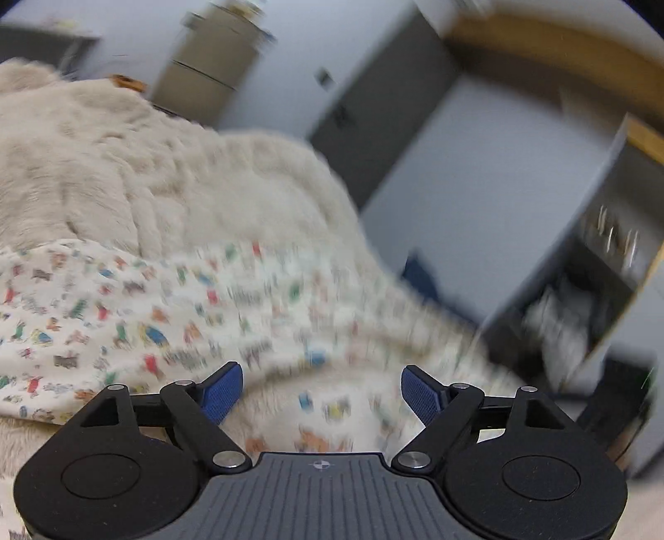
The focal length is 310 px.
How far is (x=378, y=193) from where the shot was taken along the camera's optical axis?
93.30 inches

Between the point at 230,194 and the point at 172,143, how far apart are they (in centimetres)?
26.8

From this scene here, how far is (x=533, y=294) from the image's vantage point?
1.10 meters

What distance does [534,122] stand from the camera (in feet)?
4.56

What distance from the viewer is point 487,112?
1688 millimetres

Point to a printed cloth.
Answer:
(125, 316)

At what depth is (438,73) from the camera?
1.78 metres

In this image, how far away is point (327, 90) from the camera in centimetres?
164.2

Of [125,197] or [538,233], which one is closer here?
[125,197]

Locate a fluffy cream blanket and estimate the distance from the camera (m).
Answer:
(125, 158), 0.483 m

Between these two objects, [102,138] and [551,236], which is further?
[551,236]

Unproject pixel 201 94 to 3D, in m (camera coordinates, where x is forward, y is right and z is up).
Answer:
(1.081, -0.511, 0.894)

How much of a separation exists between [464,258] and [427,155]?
2.931 feet

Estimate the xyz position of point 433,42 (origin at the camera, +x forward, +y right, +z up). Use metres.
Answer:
(1.563, 0.837, 1.850)

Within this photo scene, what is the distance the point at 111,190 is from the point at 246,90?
1495mm

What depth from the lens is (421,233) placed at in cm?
201.0

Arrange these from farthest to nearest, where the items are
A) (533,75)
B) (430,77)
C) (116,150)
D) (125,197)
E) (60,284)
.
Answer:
(430,77) → (533,75) → (116,150) → (125,197) → (60,284)

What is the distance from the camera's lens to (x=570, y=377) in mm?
911

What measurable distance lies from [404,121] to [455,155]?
479 mm
